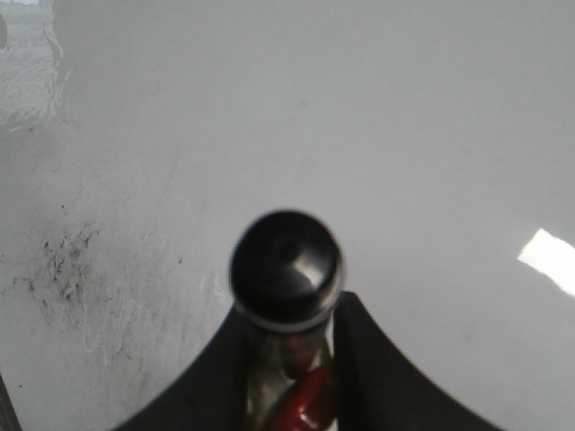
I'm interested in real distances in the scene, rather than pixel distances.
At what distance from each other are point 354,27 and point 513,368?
0.226 meters

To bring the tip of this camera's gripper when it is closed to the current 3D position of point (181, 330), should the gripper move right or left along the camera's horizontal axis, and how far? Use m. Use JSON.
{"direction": "left", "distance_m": 0.062}

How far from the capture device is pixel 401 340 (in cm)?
21.2

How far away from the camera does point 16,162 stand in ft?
1.117

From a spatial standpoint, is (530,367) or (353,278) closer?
(530,367)

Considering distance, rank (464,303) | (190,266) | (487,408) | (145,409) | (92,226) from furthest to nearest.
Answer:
1. (92,226)
2. (190,266)
3. (464,303)
4. (487,408)
5. (145,409)

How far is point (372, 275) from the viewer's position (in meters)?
0.229

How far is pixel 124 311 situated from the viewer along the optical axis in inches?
10.26

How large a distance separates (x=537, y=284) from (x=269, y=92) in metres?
0.196

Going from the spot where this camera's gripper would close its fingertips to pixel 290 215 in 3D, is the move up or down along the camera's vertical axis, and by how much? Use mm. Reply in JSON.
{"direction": "up", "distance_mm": 30}

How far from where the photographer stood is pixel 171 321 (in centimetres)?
25.0

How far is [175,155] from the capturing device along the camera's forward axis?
30.1cm

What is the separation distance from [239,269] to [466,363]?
0.166 m

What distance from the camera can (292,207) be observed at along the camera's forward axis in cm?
25.9

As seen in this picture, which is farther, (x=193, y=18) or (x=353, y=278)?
(x=193, y=18)

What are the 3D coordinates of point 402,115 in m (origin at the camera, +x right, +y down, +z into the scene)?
(0.067, -0.054, 0.262)

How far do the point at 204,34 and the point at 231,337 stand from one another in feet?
0.993

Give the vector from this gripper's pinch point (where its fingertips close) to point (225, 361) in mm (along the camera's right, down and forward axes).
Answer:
(-13, -3, -34)

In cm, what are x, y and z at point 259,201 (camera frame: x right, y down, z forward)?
(-1.9, -0.3, 26.8)

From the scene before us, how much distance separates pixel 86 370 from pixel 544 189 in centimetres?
26.4

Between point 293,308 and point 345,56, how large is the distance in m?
0.253

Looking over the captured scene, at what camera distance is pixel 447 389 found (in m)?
0.198

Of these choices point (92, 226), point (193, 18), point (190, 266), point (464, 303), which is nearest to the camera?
point (464, 303)

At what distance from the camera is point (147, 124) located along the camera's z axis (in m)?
0.321

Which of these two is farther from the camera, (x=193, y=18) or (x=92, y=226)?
(x=193, y=18)

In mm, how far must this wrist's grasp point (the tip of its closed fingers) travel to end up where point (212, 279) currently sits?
145

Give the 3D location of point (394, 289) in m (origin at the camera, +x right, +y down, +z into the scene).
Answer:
(0.052, 0.042, 0.222)
